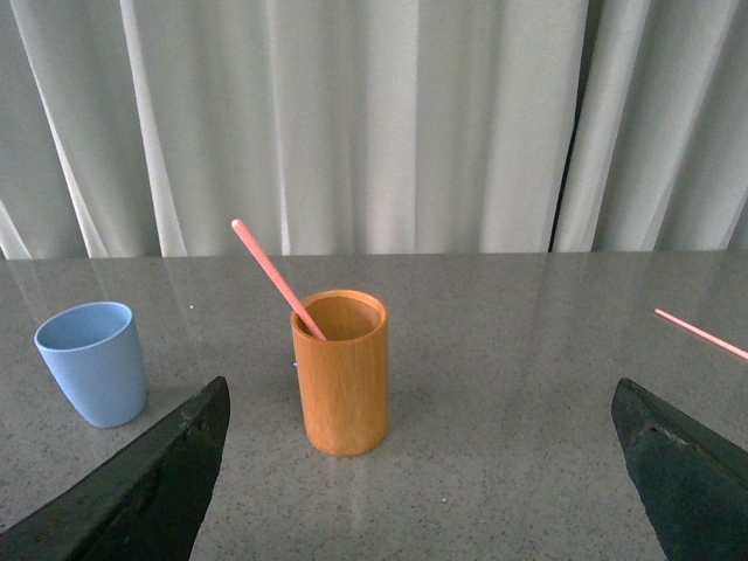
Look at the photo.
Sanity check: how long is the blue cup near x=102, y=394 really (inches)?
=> 4.7 inches.
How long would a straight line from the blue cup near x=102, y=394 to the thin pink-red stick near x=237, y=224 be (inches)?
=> 8.9 inches.
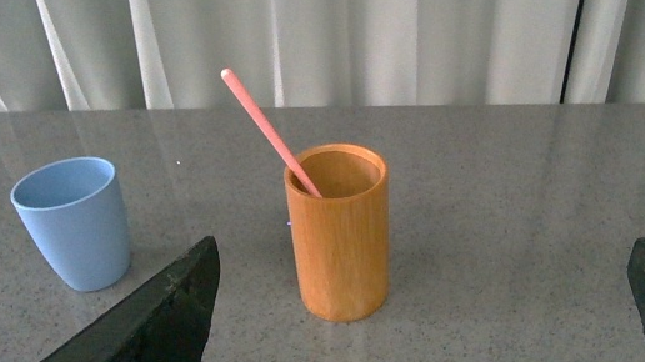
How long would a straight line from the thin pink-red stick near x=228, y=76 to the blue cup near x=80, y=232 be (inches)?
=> 7.9 inches.
